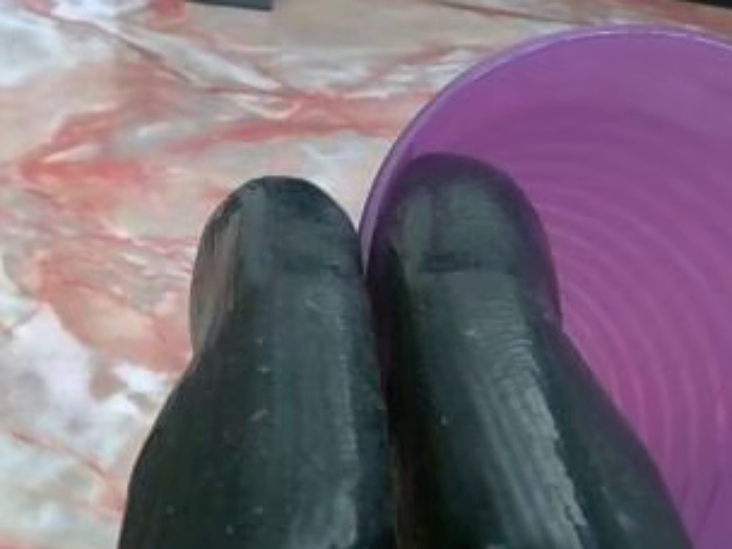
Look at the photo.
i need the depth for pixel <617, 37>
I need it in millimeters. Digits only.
110

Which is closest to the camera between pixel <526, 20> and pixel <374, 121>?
pixel <374, 121>

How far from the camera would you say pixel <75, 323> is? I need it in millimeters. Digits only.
330

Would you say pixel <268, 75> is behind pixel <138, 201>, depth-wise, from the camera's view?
yep

